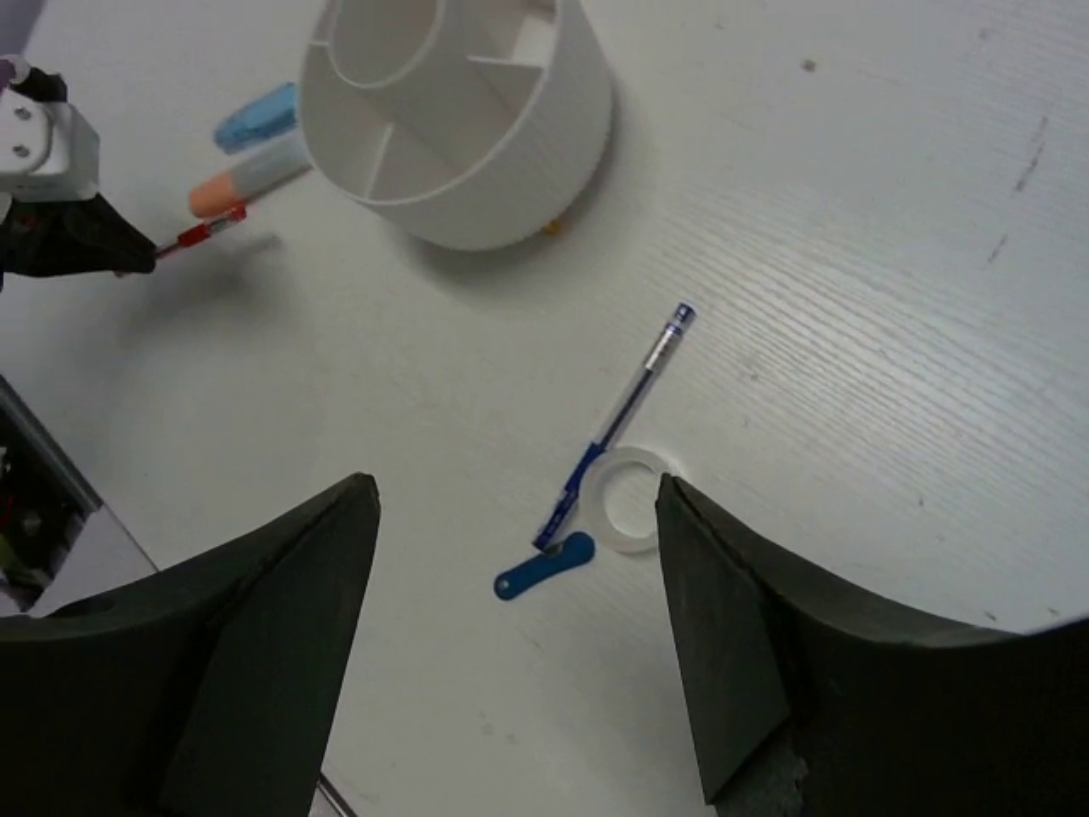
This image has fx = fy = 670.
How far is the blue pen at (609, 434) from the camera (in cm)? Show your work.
Actual size ≈ 14.8 cm
Endpoints: (542, 550), (686, 305)
Size in the image = √((686 − 542)² + (550 − 305)²) = 284 px
Distance = focal length × actual size / size in the image = 670 × 14.8 / 284 = 34.9 cm
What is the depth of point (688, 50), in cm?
35.5
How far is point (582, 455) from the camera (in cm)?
35.5
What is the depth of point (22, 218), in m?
0.360
